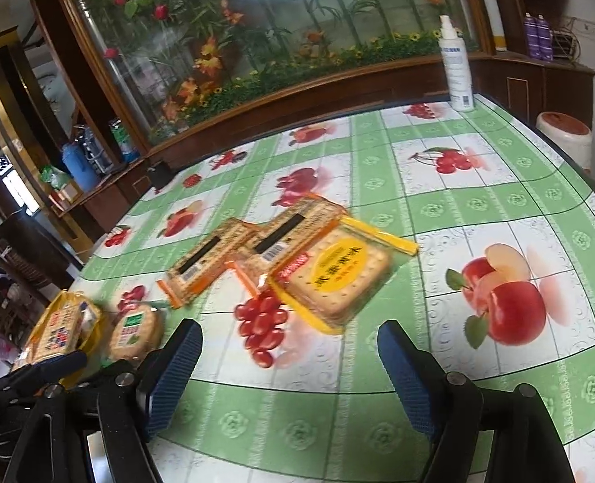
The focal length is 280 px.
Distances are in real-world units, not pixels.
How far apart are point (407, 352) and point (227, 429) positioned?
0.473ft

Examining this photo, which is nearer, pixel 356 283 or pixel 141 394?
pixel 141 394

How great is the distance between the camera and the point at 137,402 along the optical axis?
0.06 m

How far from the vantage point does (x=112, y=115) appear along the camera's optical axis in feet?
4.21

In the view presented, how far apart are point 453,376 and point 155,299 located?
0.32 metres

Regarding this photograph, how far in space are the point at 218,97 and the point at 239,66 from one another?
0.599 ft

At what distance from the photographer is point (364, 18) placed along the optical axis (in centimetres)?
87.3

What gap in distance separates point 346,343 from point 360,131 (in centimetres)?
36.6

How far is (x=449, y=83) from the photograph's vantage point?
0.37 meters

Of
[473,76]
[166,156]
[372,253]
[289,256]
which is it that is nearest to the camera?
[372,253]

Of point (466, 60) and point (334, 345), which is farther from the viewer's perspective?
point (466, 60)

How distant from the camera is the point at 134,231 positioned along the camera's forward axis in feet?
1.58

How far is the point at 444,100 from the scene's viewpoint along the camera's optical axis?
0.44 metres

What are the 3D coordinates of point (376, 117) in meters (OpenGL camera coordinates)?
(0.145, 0.229, -0.459)

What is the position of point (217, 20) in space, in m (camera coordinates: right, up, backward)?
(-0.340, 0.972, -0.889)

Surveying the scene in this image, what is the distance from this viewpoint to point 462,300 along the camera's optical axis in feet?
0.55

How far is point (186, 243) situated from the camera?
360 millimetres

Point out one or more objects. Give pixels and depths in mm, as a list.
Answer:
- tall white spray bottle [454, 69]: 335 mm
- yellow-edged square pack [339, 281]: 199 mm
